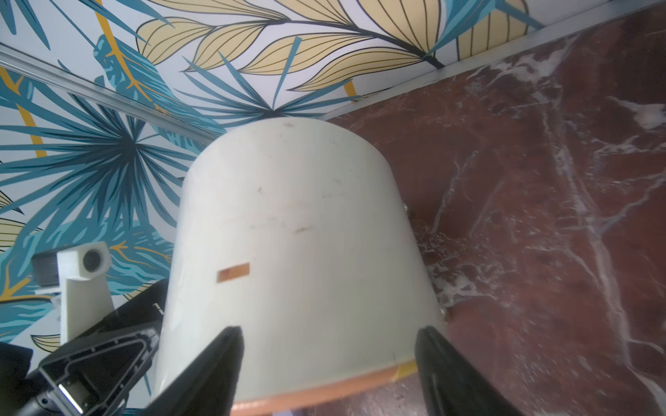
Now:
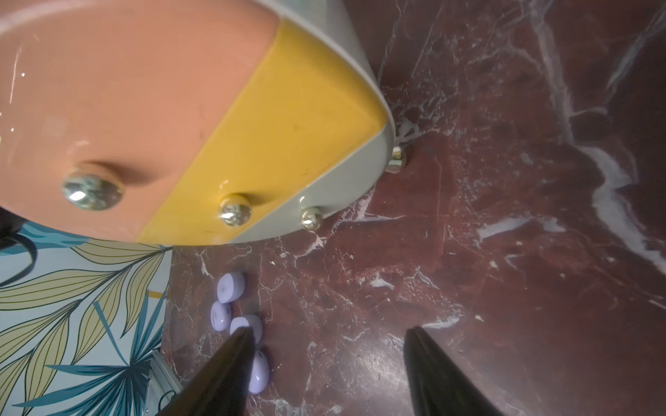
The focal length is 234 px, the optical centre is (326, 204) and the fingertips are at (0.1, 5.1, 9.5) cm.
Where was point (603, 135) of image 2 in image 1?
[659, 372]
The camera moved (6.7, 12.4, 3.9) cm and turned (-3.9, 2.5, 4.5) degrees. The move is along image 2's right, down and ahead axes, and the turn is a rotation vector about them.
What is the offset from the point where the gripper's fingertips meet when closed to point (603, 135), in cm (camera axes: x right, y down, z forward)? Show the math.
Same point in image 1: (659, 372)
Lens distortion: small, but non-square pixels can throw off triangulation
Estimated depth ≈ 14.8 cm
Right of the camera ≈ 17.5 cm
Down from the camera ≈ -4.1 cm
From the fingertips = (right, down, depth) - fingertips = (17.5, -4.1, 14.8) - (0.1, 5.1, 9.5) = (17.4, -9.2, 5.3) cm
Between the fingers? no
